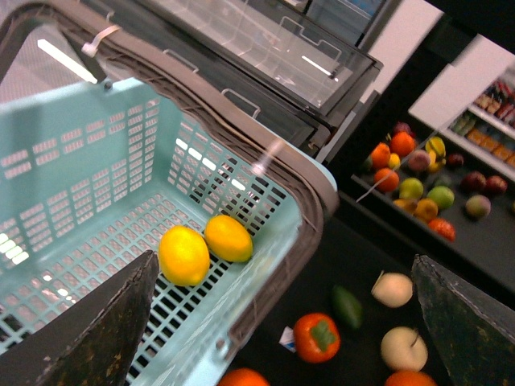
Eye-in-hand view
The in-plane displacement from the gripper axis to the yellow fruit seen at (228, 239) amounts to 5 cm to the left and 22 cm down.
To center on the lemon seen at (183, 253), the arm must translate left.
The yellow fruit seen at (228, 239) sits 38 cm from the gripper's fingertips.
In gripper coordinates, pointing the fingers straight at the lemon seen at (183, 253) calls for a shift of 11 cm to the left and 21 cm down.
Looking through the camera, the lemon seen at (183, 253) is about 43 cm away.
